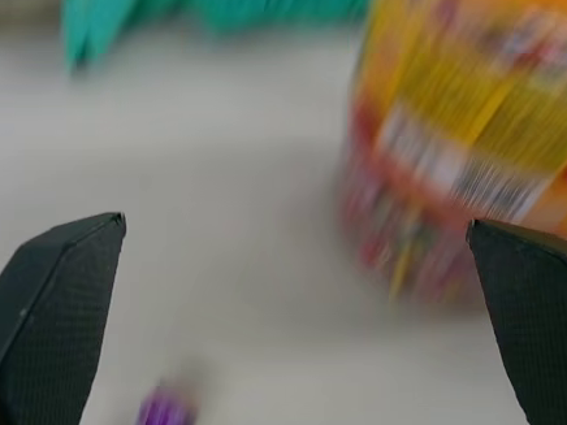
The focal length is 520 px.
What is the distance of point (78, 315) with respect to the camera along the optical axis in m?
0.075

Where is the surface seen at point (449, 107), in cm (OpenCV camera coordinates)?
(5.8, -3.7, 18.1)

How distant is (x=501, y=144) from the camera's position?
177mm

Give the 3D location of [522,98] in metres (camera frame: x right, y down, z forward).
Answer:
(0.075, -0.036, 0.162)

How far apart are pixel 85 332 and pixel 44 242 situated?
0.015m

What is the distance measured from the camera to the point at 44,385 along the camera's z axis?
65 mm

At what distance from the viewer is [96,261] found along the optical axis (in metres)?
0.084

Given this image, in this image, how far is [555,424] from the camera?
7.5 centimetres

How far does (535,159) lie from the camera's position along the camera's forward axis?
0.574ft

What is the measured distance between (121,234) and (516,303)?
0.072m

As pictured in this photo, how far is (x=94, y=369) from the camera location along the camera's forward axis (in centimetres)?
8.3

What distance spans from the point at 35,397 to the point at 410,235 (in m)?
0.196

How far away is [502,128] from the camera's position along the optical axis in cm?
17.3

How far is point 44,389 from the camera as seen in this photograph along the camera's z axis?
6.5 cm

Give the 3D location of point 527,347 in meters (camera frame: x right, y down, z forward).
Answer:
(0.038, 0.021, 0.082)
